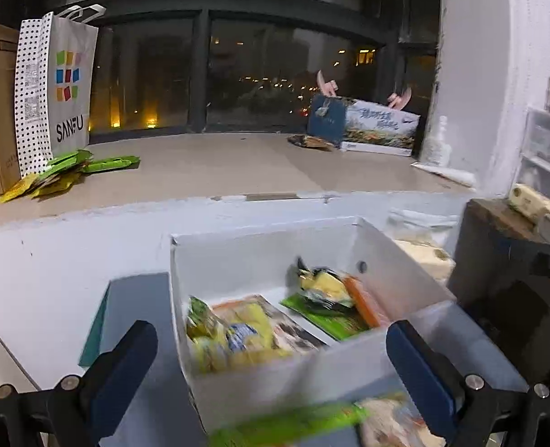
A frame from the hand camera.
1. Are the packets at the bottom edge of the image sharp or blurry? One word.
Blurry
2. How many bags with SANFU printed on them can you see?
Just one
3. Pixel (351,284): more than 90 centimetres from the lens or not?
Nope.
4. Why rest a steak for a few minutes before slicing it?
Resting helps the meat hold on to its juices when you cut it.
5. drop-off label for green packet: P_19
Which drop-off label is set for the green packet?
The green packet's drop-off label is P_19.
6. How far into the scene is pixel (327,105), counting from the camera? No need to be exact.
81 centimetres.
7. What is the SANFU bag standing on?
A wide ledge by the window
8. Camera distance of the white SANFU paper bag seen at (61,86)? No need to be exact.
48 centimetres.
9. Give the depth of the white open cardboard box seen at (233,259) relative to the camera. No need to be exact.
36 centimetres.
